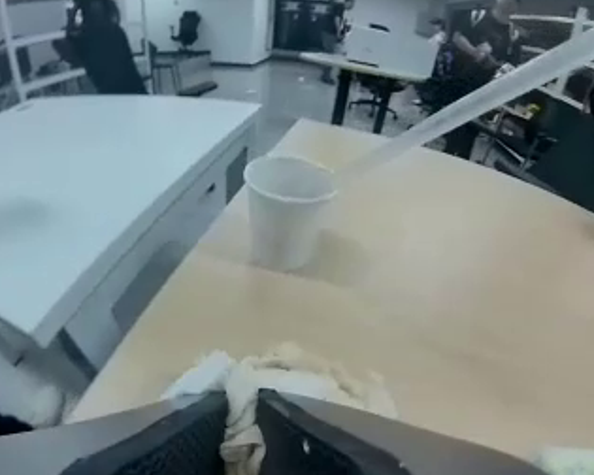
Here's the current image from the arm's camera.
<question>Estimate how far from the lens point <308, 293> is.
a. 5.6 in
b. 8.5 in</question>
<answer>b</answer>
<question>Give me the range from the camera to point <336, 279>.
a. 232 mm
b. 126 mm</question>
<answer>a</answer>
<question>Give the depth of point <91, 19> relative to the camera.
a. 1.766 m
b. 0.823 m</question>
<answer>b</answer>
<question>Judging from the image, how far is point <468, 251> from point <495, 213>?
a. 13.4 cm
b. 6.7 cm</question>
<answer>a</answer>
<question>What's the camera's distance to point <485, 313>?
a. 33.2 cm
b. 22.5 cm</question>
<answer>b</answer>
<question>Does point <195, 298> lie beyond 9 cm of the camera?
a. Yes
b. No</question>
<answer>a</answer>
